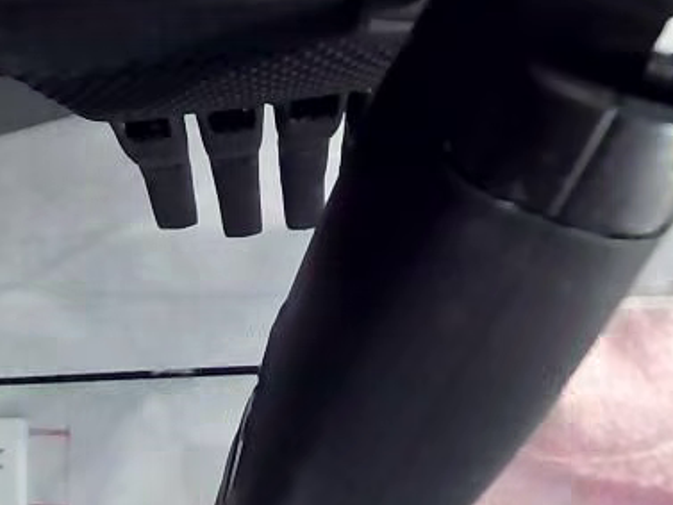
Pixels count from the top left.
At what distance from the camera does the spot at pixel [340, 355] appear?

5.7 cm.

From where the camera stands, is the spot at pixel [329, 59] or the spot at pixel [29, 188] closer?

The spot at pixel [329, 59].

the spot at pixel [334, 50] or the spot at pixel [63, 125] nearer to camera

The spot at pixel [334, 50].

I'd like the distance from the camera to the spot at pixel [125, 298].

42.8 cm.

How much is the distance from the spot at pixel [329, 59] to the spot at pixel [125, 298]?

40.1 cm.

Give the depth of the spot at pixel [207, 127] relative to the camera.

12.9 cm.

how far is the spot at pixel [340, 355] from the spot at pixel [29, 188] in real life

51.1 cm.

